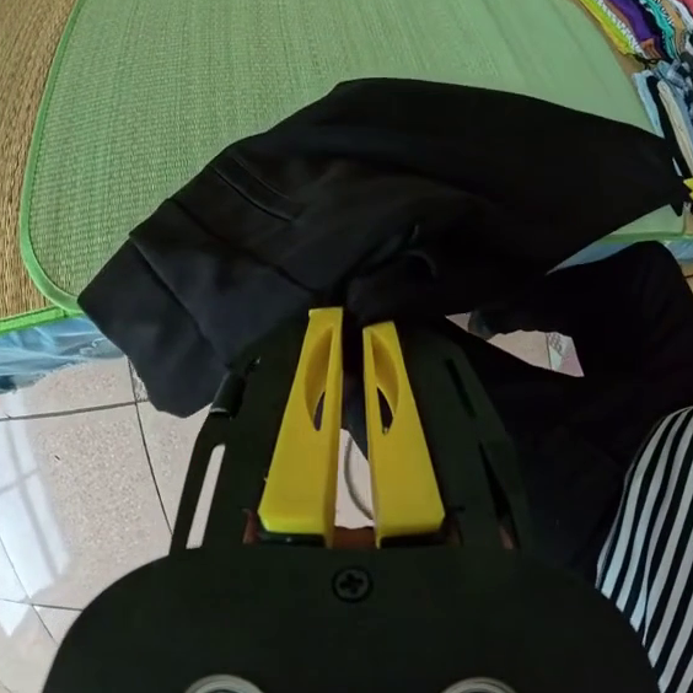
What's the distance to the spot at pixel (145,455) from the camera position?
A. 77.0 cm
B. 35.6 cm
A
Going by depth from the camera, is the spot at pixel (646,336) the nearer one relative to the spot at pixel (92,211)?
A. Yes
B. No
B
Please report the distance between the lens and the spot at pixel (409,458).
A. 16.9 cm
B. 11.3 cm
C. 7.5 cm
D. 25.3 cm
C
